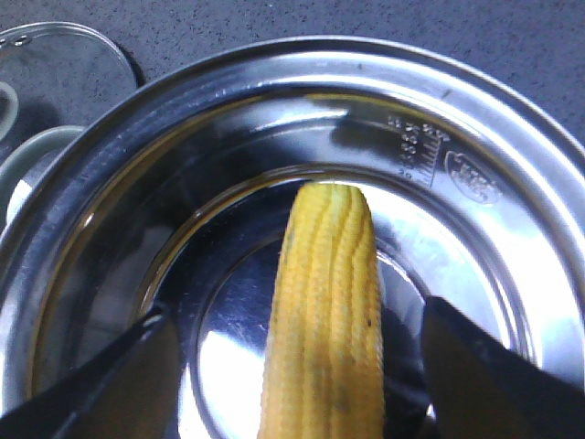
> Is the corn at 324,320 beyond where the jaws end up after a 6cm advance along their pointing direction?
No.
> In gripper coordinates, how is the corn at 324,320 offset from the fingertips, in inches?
Right: 0.4in, down: 1.2in and forward: 1.9in.
